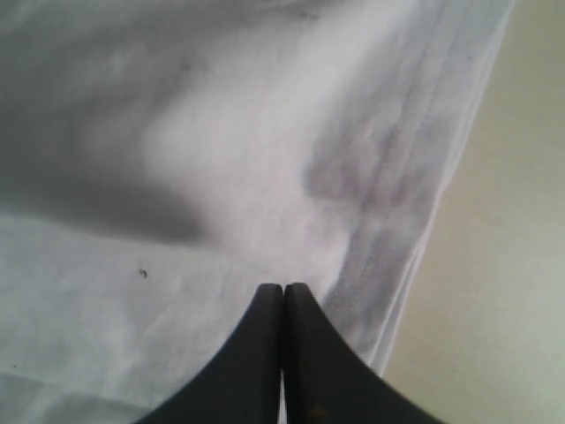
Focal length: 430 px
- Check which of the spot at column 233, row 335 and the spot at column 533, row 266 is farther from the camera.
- The spot at column 533, row 266.
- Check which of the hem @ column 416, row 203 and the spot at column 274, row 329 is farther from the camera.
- The hem @ column 416, row 203.
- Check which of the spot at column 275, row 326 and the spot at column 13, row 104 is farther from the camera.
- The spot at column 13, row 104.
